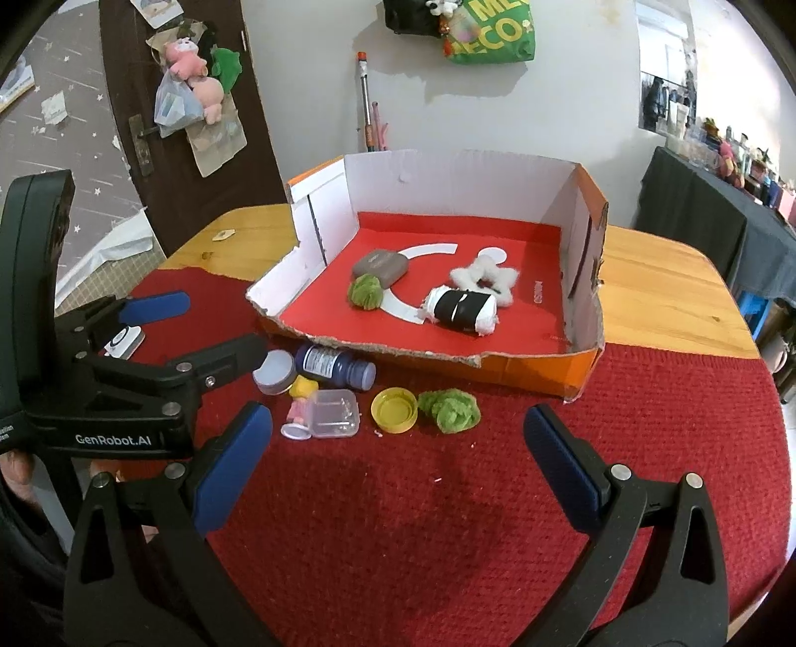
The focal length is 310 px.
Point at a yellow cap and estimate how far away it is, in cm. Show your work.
Position in the image: (393, 410)
Edges: (370, 410), (417, 410)
Size in the image = 417 − 370 = 47 px
Real size ≈ 3.1 cm
Distance = focal length × real size / size in the image = 310 × 3.1 / 47 = 20.4 cm
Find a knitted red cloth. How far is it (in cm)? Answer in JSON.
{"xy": [447, 522], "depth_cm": 14.5}
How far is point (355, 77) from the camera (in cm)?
102.5
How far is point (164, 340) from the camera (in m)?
0.303
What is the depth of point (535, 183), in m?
0.281
